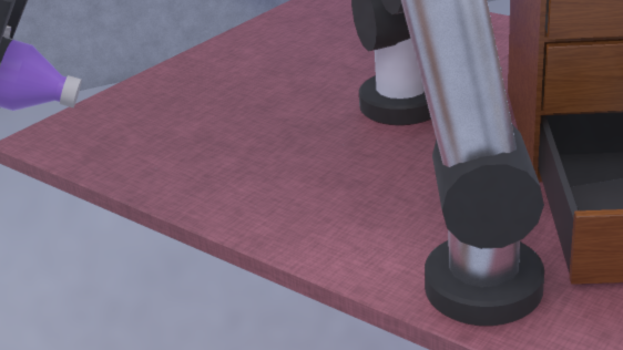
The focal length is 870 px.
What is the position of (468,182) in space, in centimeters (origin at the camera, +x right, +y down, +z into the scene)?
(15.7, 0.7, 86.2)

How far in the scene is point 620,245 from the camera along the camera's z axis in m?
0.949

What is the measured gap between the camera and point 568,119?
3.925ft

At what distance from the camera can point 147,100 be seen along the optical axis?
1.525 metres

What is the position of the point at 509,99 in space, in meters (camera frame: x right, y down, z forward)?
(0.325, -0.125, 1.411)

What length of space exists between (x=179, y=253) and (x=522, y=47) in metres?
1.578

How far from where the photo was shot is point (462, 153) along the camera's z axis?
2.851 feet

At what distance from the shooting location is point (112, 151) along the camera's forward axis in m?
1.376

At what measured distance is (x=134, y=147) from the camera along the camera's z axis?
1379 millimetres

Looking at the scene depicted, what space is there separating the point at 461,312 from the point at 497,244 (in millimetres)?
95

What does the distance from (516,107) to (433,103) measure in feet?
1.696

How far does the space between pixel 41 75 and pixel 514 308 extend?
0.545m

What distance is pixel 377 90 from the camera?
1398 millimetres

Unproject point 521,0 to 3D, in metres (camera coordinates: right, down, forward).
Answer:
(0.300, -0.250, 1.224)

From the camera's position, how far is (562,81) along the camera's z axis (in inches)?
43.09

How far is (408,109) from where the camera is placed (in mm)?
1346
